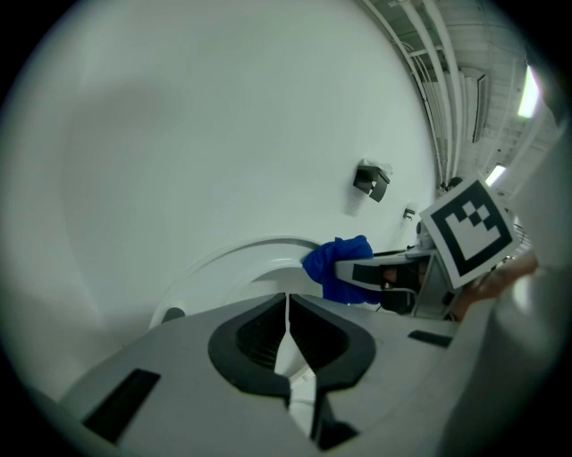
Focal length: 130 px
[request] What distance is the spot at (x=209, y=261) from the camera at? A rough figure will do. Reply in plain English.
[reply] 0.12 metres.
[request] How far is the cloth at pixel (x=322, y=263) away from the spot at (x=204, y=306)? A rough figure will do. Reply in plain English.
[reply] Approximately 0.15 metres.
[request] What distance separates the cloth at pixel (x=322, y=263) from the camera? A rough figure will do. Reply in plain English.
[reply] The camera is 0.17 metres from the cloth at pixel (x=322, y=263).
